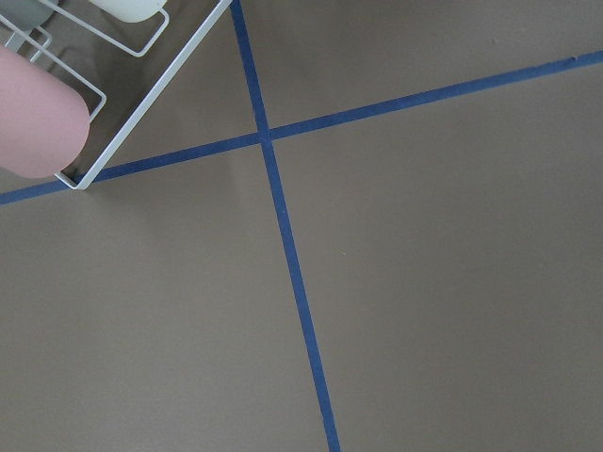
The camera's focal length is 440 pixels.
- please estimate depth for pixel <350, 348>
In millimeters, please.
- Pixel <350, 348> sits about 385 millimeters away.
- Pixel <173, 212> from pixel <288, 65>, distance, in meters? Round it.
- Roughly 0.16 meters in a straight line.
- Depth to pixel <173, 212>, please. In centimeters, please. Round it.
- 39 centimeters or so.
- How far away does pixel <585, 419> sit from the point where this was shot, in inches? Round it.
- Pixel <585, 419> sits about 15 inches away.
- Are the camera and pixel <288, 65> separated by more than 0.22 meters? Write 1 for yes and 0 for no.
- 1
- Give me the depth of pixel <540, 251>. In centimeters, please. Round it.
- That's 37 centimeters.
